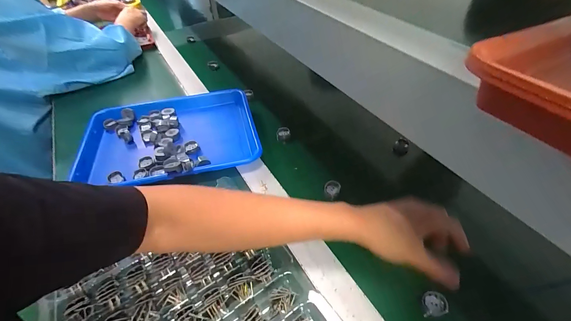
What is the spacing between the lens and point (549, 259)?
2.078 ft

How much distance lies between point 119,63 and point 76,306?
25.44 inches

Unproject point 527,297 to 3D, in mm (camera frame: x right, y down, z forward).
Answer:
(549, 311, 634)

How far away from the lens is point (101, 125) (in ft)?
1.984

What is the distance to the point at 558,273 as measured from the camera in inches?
24.12

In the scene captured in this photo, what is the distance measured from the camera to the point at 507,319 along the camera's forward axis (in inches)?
25.14

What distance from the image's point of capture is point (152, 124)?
1.967 ft

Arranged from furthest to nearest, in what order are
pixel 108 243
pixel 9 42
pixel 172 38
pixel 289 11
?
pixel 172 38 → pixel 289 11 → pixel 9 42 → pixel 108 243

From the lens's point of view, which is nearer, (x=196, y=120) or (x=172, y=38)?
(x=196, y=120)

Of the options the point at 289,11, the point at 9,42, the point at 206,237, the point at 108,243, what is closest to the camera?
the point at 108,243

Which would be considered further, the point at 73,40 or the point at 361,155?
the point at 361,155

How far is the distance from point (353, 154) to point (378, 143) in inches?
4.24

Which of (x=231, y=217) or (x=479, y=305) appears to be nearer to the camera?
(x=231, y=217)

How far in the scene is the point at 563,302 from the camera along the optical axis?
586 millimetres

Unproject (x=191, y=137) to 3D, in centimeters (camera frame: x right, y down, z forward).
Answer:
(-19.9, -4.8, 58.9)

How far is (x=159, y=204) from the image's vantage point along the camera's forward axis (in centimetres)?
29.2

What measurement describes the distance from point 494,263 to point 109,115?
98.6cm

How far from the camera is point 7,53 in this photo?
644mm

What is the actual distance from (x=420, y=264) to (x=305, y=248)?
14.8 centimetres

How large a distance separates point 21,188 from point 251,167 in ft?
1.121

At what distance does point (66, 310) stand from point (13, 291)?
0.385 feet

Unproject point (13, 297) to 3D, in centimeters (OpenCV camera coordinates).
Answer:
(-22.9, 11.5, 23.5)

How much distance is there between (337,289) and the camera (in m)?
0.367
